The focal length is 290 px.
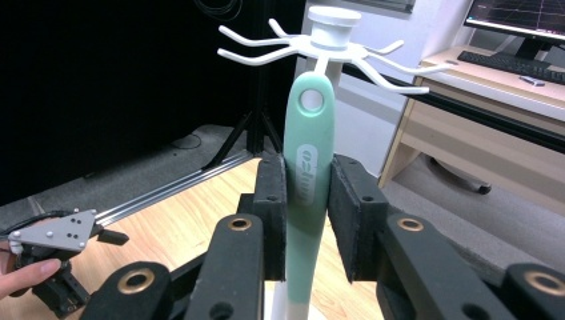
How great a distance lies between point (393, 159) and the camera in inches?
63.18

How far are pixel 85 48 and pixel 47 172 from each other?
57.8cm

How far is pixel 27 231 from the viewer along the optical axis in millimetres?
317

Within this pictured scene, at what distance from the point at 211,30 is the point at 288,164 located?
1.648 m

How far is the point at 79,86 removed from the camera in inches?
47.28

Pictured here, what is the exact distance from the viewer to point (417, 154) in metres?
2.002

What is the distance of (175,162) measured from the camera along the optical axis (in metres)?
1.694

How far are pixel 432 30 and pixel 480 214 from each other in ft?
3.423

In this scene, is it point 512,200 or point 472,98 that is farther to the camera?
point 512,200

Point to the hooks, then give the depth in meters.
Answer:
(327,40), 0.140 meters

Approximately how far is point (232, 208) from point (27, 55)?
1.024 metres

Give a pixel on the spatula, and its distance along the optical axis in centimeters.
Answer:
(308, 166), 9.8 centimeters

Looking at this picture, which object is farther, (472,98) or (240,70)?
(240,70)

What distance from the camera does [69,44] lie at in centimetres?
110.8

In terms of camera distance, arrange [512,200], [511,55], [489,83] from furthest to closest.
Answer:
[512,200] → [511,55] → [489,83]

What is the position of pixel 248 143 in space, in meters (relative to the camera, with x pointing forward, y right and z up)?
(1.866, -0.215, 0.105)

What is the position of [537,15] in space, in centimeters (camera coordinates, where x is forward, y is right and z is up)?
(122.2, 108.2, 61.1)

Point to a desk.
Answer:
[480, 100]

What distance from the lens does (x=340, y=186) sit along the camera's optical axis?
0.294 feet

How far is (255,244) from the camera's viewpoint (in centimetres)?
6.2
